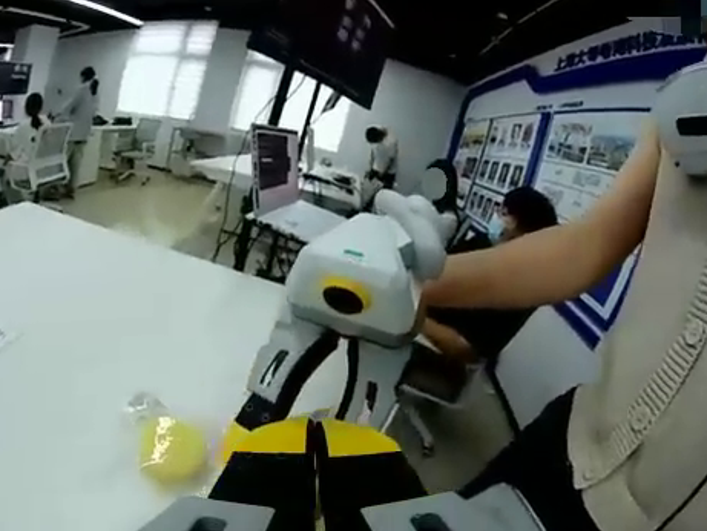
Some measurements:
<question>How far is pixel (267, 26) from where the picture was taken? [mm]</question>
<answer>Approximately 542 millimetres.</answer>
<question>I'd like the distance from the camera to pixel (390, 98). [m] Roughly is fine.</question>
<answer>Pixel (390, 98) sits about 4.13 metres away.</answer>
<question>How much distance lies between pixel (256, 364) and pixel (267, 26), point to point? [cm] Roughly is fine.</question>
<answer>68 centimetres or so.</answer>
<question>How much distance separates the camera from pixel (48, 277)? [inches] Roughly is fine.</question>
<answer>The depth is 17 inches.</answer>
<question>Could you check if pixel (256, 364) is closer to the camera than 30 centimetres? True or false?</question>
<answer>True.</answer>
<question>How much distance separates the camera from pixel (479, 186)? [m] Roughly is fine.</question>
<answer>The camera is 3.15 metres from pixel (479, 186).</answer>
